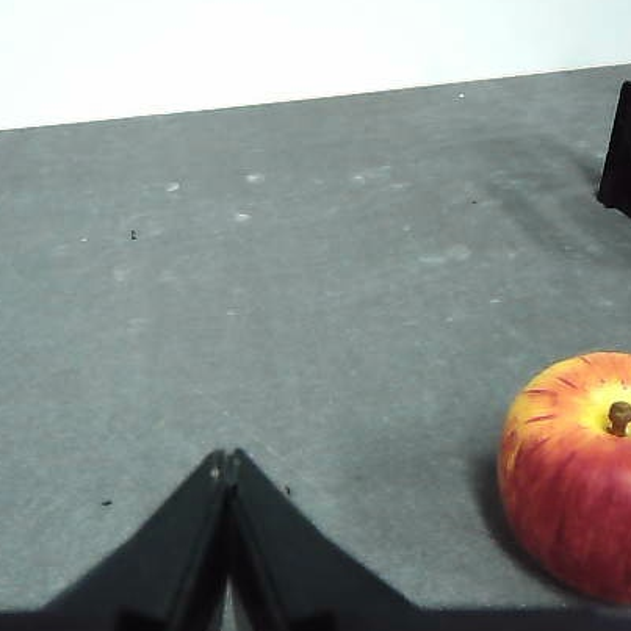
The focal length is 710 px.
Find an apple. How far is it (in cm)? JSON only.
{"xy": [606, 468], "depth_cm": 20.3}
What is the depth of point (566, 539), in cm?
21.3
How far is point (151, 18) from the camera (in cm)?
67.3
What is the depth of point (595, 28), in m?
0.707
